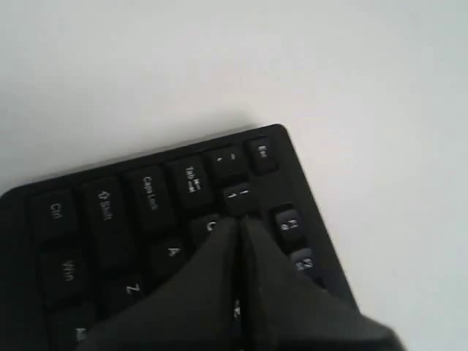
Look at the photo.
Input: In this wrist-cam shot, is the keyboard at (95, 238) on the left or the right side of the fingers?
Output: Left.
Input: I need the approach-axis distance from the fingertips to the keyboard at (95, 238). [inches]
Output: ~1.1 in.
